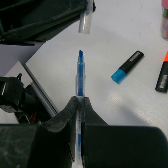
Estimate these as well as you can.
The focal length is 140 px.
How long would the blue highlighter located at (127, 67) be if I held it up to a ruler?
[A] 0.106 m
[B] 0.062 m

A

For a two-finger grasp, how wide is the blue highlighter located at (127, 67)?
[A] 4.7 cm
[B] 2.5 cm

B

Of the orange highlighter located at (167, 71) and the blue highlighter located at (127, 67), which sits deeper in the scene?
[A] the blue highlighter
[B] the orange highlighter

A

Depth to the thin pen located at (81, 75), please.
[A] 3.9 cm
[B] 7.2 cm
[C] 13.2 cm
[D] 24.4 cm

C

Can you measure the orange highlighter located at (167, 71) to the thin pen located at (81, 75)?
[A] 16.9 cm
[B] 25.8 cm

B

